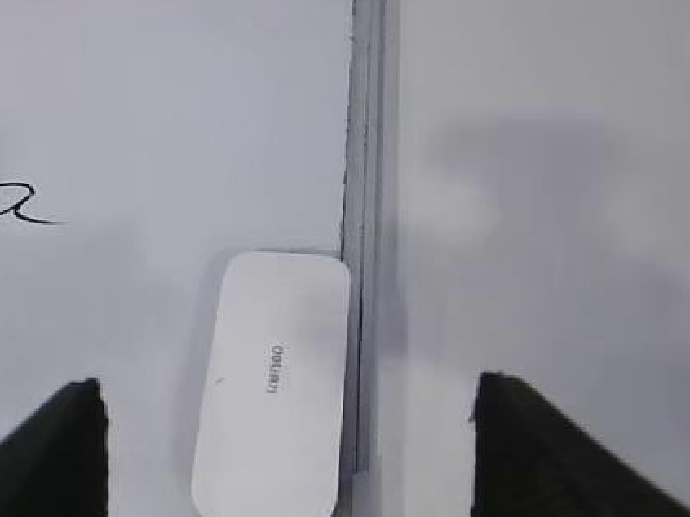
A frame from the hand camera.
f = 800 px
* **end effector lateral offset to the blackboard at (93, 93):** left by 11 cm
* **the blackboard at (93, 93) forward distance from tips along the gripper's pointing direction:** 40 cm
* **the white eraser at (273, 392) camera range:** 35 cm
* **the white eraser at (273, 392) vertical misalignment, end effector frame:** down by 13 cm
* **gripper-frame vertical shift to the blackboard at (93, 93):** down by 4 cm
